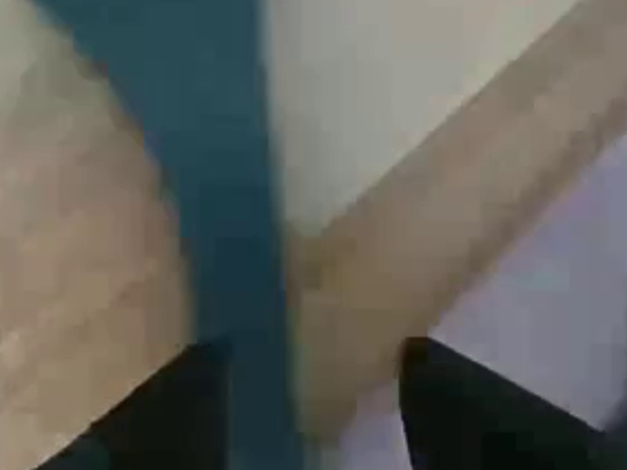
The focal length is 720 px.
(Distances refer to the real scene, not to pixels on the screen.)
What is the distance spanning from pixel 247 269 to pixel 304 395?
0.03 m

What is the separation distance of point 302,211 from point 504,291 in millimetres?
43

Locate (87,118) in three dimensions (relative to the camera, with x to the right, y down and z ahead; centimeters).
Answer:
(-4.6, -2.3, 14.2)

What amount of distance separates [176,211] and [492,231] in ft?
0.21

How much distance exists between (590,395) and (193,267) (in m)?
0.08

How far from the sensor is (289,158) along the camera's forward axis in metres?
0.14

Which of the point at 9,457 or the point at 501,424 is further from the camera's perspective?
the point at 9,457

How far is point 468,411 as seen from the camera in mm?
82

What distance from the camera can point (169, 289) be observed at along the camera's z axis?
0.477ft

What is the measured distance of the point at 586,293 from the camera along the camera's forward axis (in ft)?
0.46

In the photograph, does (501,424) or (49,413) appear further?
(49,413)

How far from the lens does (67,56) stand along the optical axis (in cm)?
14.0

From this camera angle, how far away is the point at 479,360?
141 mm

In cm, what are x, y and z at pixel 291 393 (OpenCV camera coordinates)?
(-0.5, 3.1, 14.1)

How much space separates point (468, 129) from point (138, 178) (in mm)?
68

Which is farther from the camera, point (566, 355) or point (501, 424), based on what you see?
point (566, 355)

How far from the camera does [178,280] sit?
0.14 metres

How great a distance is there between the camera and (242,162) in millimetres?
138

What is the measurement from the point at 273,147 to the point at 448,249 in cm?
4.0

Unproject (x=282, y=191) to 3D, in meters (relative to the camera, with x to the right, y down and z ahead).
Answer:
(-0.007, -0.009, 0.145)

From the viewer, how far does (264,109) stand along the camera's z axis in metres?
0.14
